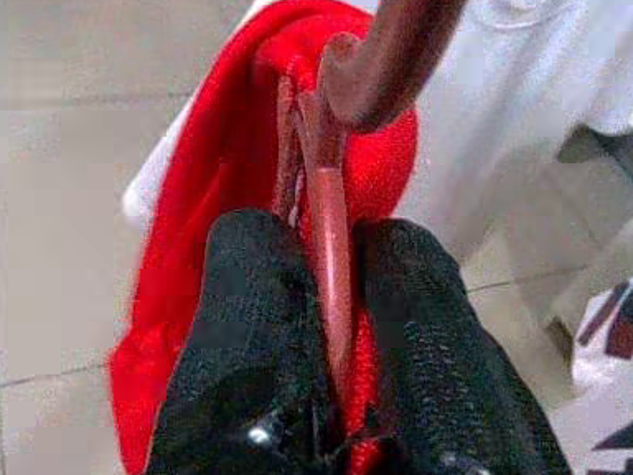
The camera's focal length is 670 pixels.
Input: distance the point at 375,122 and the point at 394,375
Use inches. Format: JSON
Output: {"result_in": 0.9}
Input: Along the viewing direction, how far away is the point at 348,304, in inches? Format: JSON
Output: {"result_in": 3.0}
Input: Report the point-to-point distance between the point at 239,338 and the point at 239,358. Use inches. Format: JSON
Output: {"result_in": 0.1}
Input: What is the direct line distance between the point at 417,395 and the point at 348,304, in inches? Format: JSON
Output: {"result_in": 0.6}
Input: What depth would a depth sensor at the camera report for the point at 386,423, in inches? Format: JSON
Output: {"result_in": 2.5}
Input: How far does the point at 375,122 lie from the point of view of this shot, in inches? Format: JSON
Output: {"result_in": 2.5}
